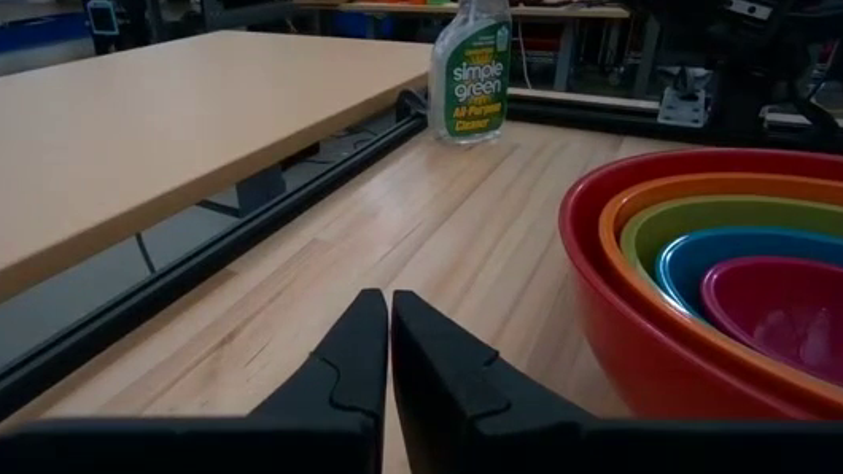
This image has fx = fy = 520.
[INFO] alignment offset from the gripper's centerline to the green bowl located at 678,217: right: 7.3 in / down: 1.7 in
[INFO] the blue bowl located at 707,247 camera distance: 11.8 in
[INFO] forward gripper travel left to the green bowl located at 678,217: 7.8 in
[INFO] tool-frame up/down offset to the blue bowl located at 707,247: down: 2.2 in
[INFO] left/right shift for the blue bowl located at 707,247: right: 7.7 in
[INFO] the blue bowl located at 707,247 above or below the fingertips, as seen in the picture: above
